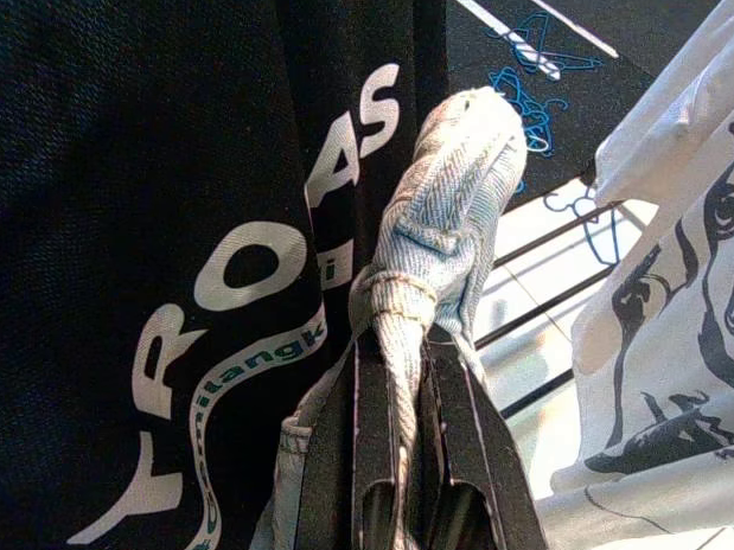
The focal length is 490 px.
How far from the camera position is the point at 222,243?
0.14m

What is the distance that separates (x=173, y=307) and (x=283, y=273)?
0.04 meters

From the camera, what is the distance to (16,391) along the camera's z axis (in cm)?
11.5

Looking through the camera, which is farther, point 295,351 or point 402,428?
point 295,351

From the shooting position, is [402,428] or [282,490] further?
[282,490]

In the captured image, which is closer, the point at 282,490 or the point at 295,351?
the point at 282,490

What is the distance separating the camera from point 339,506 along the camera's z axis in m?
0.07

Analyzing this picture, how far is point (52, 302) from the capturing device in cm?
11.1

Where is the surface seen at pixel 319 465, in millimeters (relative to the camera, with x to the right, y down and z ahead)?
(-7, 28, 72)

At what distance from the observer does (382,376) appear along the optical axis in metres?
0.08

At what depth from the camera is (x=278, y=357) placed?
0.21 m

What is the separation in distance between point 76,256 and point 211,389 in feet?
0.31

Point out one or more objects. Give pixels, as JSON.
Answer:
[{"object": "black printed shirt", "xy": [164, 228]}]

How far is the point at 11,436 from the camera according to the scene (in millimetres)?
118

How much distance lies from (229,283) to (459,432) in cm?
10.6

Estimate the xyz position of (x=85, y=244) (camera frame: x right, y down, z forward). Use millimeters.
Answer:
(-64, -7, 109)

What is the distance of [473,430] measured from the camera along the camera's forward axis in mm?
73

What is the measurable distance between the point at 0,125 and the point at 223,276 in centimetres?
7.6
